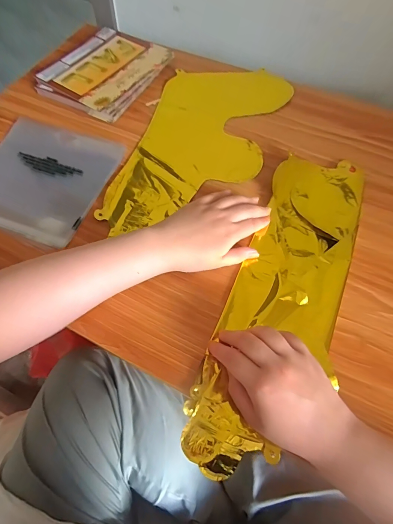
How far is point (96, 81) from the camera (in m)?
0.520
